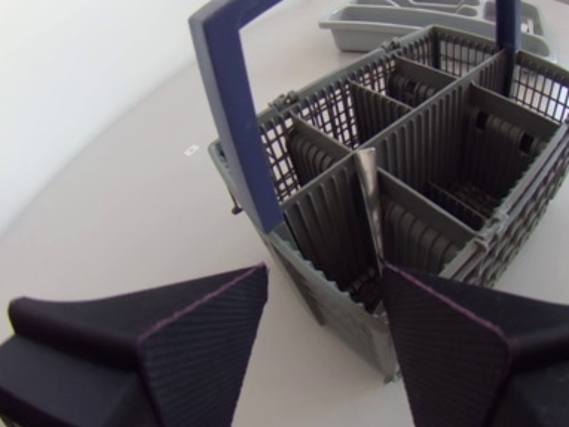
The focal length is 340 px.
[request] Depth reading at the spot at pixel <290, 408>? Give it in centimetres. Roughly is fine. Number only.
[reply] 20
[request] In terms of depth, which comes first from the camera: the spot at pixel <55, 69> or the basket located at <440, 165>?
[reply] basket located at <440, 165>
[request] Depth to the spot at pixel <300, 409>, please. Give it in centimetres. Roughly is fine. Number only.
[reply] 20
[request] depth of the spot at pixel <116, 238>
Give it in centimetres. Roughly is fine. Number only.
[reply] 35
